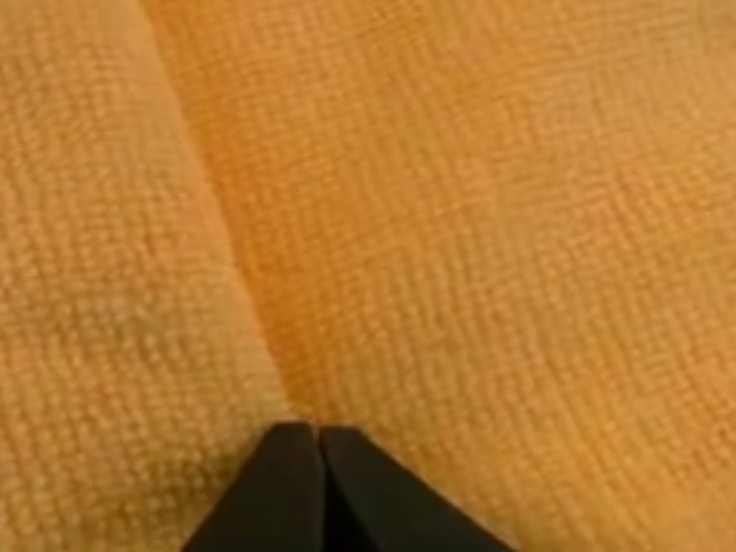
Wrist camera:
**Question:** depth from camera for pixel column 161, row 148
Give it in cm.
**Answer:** 11 centimetres.

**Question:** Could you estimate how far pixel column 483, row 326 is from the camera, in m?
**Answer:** 0.11 metres.

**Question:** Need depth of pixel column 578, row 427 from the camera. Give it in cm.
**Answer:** 11 centimetres.

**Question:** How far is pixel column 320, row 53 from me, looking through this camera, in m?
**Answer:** 0.13 metres.

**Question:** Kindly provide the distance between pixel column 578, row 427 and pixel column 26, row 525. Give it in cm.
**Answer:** 6 centimetres.

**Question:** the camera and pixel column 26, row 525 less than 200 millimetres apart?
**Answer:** Yes.

